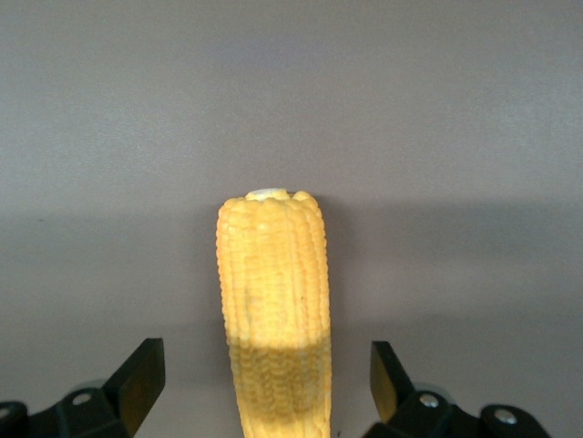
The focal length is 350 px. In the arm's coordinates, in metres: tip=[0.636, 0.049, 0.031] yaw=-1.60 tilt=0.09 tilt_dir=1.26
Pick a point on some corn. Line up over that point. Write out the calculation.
Corn: pixel (274, 311)
Where the gripper would land: (270, 348)
Gap right in the image ≈ 0.004 m
Gap up in the image ≈ 0.021 m
Image right, in the arm's axes = (cos(yaw), sin(yaw)) = (cos(-1.60), sin(-1.60)) = (-0.029, -1.000)
Image up, in the arm's axes = (-sin(yaw), cos(yaw)) = (1.000, -0.029)
Move = gap right × image right + gap up × image up = 0.004 × (-0.029, -1.000) + 0.021 × (1.000, -0.029) = (0.021, -0.005) m
Goal = tip + move = (0.636, 0.049) + (0.021, -0.005) = (0.657, 0.044) m
Distance to move = √(0.021² + (-0.005)²) = 0.022 m
Lined up already (within 0.02 m)? 0.022 ≥ 0.02, so no
